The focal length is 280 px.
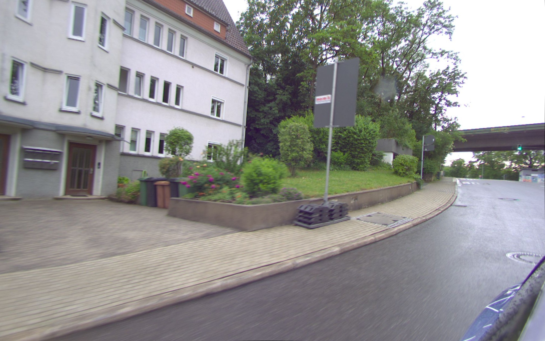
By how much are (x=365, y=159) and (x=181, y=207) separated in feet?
41.6

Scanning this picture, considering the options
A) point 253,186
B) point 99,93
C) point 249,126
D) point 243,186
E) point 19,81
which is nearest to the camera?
point 253,186

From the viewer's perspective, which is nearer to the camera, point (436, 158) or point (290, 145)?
point (290, 145)

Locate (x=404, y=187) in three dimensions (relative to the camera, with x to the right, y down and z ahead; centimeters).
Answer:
(625, 88, 1293)

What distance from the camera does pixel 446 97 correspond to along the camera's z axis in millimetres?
37219

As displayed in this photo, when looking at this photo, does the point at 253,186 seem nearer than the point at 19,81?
Yes

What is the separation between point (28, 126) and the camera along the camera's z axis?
10.1 meters

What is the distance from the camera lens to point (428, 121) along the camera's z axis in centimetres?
3716

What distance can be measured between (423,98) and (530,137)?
2582 centimetres

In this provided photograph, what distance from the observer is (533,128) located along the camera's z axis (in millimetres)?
45610

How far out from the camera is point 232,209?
644 cm

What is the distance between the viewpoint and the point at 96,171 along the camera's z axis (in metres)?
12.5

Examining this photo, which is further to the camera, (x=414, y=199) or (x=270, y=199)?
(x=414, y=199)

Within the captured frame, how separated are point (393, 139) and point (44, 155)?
63.1 ft

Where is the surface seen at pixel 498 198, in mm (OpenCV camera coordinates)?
(11376, 1505, 13987)

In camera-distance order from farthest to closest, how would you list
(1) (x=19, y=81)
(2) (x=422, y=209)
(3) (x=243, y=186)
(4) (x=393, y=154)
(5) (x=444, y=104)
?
1. (5) (x=444, y=104)
2. (4) (x=393, y=154)
3. (1) (x=19, y=81)
4. (2) (x=422, y=209)
5. (3) (x=243, y=186)

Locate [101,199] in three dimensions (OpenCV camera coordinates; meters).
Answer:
(-7.33, 1.34, 12.35)

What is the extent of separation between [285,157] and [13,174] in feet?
34.4

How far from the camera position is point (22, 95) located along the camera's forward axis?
10780 millimetres

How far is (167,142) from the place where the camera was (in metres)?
13.5

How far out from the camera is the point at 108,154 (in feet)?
41.8

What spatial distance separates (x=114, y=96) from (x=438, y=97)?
39.6 metres

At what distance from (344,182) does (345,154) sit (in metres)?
6.93
